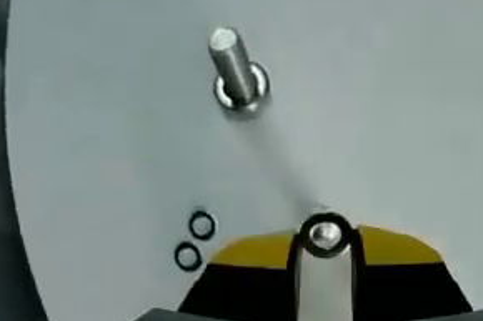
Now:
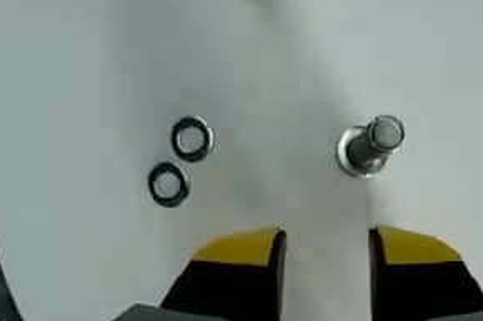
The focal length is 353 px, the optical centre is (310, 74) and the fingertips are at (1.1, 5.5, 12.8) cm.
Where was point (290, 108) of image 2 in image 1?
[270, 204]
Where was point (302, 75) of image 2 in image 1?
[282, 186]
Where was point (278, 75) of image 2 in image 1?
[261, 181]
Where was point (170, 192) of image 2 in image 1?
[191, 262]
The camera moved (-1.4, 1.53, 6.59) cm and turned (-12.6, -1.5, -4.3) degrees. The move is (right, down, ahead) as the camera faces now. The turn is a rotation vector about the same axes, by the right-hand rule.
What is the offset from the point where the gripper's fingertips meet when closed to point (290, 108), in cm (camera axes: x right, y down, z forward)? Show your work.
Same point in image 1: (270, 204)
Lens distortion: too large to triangulate
Depth by eye ≈ 14.4 cm
Right of the camera = (x - centre x) * depth / focal length = (290 - 310) * 14.4 / 353 = -0.8 cm
Down from the camera = (y - centre y) * depth / focal length = (108 - 74) * 14.4 / 353 = 1.4 cm
From the fingertips = (right, down, depth) - fingertips = (-0.8, 1.4, 14.4) - (1.1, 5.5, 12.8) = (-1.9, -4.1, 1.6) cm
Between the fingers? no
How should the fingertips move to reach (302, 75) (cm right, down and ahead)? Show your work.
Same point in image 1: (282, 186)
Lens distortion: too large to triangulate
Depth by eye ≈ 14.9 cm
Right of the camera = (x - centre x) * depth / focal length = (302 - 310) * 14.9 / 353 = -0.3 cm
Down from the camera = (y - centre y) * depth / focal length = (75 - 74) * 14.9 / 353 = 0.0 cm
From the fingertips = (right, down, depth) - fingertips = (-0.3, 0.0, 14.9) - (1.1, 5.5, 12.8) = (-1.4, -5.5, 2.1) cm
Between the fingers? no
